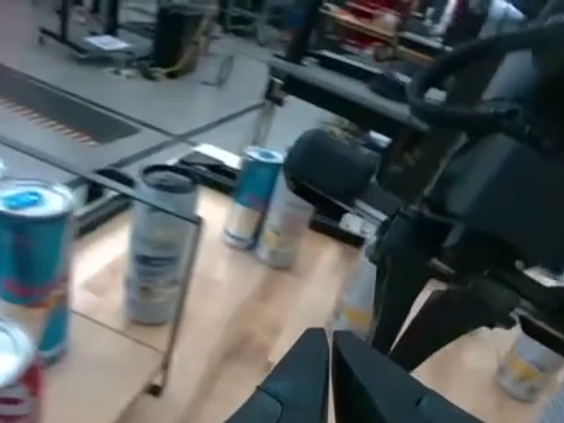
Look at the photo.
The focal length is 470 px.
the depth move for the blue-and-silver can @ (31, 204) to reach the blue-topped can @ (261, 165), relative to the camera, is farther
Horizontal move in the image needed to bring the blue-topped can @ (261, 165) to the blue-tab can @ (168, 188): left.
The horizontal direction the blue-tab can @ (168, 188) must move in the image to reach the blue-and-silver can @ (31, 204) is left.
